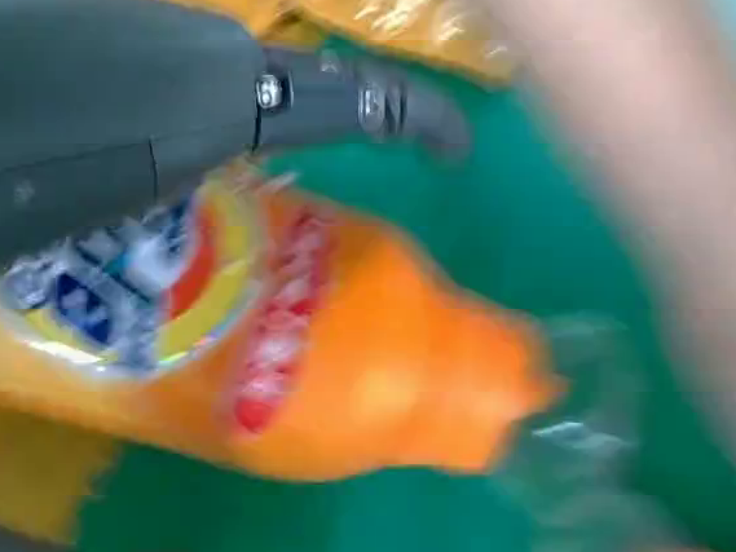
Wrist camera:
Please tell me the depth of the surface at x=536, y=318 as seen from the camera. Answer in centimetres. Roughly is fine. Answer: approximately 24 cm
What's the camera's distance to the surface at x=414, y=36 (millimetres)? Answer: approximately 312 mm
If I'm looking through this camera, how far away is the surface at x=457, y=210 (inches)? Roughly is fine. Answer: approximately 10 in
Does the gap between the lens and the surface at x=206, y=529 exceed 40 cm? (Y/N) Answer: N
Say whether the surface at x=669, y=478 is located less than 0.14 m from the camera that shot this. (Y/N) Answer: N
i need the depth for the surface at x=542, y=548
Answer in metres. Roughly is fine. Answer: approximately 0.19 m
